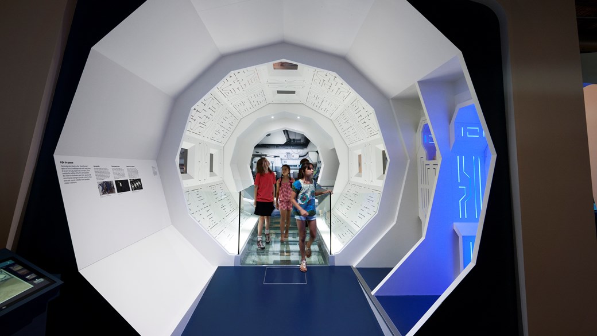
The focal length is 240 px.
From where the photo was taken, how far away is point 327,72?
14.3 feet

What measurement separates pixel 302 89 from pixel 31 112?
4.83 m

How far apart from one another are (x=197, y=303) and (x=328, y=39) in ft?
12.8

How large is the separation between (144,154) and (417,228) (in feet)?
14.2

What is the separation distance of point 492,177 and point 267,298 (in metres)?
2.72

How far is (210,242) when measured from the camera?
3861mm

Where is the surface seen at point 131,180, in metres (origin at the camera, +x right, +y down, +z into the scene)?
(-2.09, 0.15, 2.99)

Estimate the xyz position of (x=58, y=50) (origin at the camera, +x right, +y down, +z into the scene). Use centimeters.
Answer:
(-184, -90, 183)

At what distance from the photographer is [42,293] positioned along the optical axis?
4.44 ft

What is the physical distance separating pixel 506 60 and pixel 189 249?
14.1 feet

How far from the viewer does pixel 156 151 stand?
366cm

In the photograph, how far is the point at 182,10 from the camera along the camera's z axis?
97.6 inches

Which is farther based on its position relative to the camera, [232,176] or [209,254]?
[232,176]

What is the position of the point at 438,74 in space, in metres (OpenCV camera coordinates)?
(1.64, -1.09, 2.78)

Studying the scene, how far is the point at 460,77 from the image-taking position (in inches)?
115

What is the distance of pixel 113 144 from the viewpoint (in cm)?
270

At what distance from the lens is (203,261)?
3758 millimetres

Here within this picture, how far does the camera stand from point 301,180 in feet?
12.4

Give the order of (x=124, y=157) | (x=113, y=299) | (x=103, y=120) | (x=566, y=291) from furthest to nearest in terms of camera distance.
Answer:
(x=124, y=157) → (x=103, y=120) → (x=113, y=299) → (x=566, y=291)

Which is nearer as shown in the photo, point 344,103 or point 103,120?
point 103,120

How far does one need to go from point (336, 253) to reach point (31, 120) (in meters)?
3.95

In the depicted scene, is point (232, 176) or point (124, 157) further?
point (232, 176)

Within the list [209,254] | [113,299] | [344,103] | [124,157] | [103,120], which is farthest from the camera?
[344,103]
